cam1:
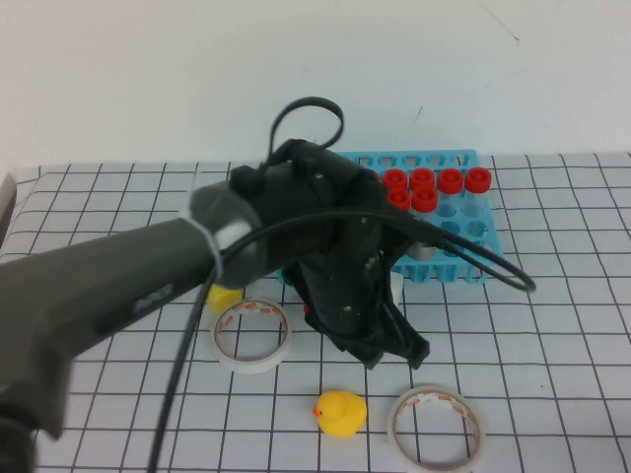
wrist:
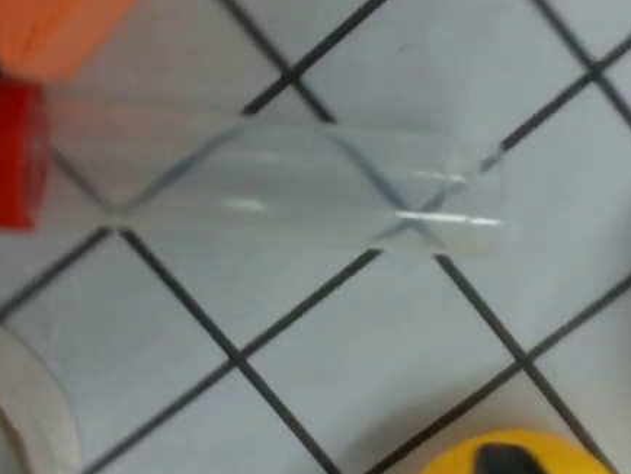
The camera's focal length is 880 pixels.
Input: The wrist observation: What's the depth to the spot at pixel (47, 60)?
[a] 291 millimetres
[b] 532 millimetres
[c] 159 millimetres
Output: [c]
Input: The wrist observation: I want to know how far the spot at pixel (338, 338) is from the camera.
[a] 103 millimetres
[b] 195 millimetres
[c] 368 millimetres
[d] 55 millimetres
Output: [b]
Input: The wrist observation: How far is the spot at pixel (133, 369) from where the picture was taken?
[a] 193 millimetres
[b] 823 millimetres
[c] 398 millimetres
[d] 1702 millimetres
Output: [a]
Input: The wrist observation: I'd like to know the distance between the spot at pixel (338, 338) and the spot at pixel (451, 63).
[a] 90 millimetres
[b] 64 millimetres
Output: [b]
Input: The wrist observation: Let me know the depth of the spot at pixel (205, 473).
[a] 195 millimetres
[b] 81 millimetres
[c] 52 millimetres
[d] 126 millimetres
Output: [a]
